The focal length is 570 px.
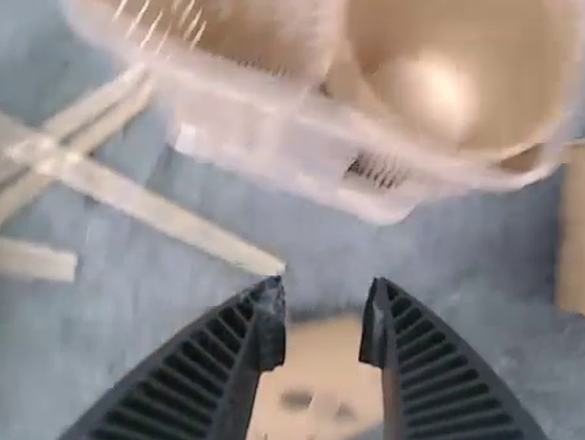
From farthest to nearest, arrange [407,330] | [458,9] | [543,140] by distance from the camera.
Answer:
[458,9], [543,140], [407,330]

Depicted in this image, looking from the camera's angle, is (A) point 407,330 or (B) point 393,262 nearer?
(A) point 407,330

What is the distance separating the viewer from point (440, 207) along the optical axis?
31.8 centimetres

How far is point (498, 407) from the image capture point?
0.09m

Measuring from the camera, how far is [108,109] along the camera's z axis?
1.041ft

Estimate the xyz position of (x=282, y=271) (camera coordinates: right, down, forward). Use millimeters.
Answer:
(-5, 27, 309)

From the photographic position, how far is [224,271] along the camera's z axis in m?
0.31

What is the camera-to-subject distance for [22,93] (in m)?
0.32

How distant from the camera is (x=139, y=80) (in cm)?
32.0

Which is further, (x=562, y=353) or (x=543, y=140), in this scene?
(x=562, y=353)

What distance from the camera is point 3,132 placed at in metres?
0.31

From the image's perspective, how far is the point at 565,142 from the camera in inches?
12.77

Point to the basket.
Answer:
(230, 115)

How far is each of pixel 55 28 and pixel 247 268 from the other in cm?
17.0

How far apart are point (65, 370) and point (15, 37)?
0.590ft

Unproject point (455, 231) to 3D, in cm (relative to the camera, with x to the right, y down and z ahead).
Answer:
(9.1, 0.6, 31.6)

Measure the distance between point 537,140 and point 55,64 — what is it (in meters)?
0.26

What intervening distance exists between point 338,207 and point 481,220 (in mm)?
81
